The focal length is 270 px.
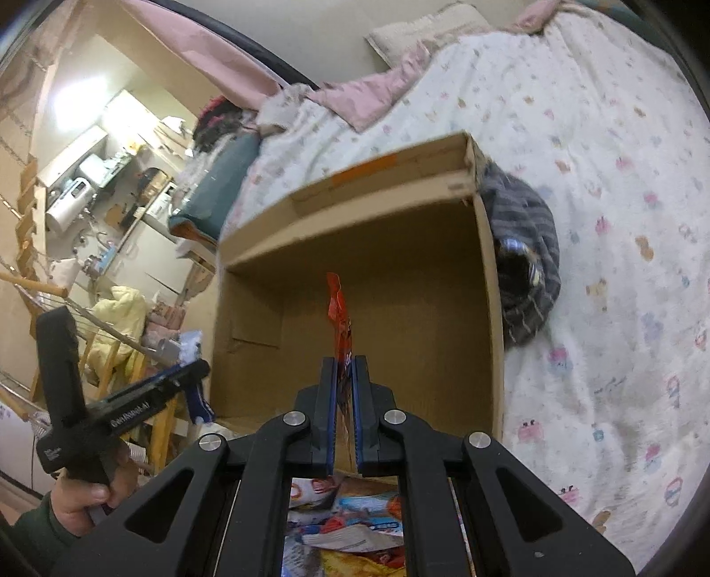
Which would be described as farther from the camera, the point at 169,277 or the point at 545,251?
the point at 169,277

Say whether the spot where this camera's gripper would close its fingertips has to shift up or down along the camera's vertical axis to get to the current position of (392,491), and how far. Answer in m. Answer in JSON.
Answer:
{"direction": "down", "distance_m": 0.096}

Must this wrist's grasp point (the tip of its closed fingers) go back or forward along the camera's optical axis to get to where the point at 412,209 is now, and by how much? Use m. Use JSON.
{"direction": "forward", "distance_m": 0.051}

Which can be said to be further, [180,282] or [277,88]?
[180,282]

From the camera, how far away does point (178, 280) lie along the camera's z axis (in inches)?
93.20

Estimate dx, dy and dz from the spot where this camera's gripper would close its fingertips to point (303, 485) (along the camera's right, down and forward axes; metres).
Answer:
(-0.032, 0.107, 0.040)

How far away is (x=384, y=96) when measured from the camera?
1.980 ft

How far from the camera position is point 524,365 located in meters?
0.200

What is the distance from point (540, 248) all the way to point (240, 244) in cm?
33.7

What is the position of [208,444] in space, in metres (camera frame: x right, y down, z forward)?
(-0.038, 0.042, 0.062)

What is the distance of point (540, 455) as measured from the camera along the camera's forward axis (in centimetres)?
14.8

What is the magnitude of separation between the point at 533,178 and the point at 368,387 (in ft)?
1.111

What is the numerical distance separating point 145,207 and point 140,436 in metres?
2.144

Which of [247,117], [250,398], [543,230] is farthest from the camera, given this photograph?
[247,117]

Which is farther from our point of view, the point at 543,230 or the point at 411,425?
the point at 543,230

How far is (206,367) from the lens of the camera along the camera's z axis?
0.220 metres

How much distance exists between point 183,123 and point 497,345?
346.0 cm

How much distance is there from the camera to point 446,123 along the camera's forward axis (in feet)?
1.358

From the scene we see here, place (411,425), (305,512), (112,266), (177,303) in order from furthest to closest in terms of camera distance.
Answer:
(177,303) > (112,266) > (305,512) > (411,425)

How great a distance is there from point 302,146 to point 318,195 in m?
0.319

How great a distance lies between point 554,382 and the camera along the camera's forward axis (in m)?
0.172

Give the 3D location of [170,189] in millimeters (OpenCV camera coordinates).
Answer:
(-1879, -1152, 2367)

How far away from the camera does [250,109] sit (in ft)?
2.567

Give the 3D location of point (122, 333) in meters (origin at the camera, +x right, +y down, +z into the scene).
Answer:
(-1.711, 0.288, 1.588)

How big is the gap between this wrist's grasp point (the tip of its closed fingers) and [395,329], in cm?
15.3

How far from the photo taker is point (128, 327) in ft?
5.420

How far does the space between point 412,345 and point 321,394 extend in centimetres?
18.4
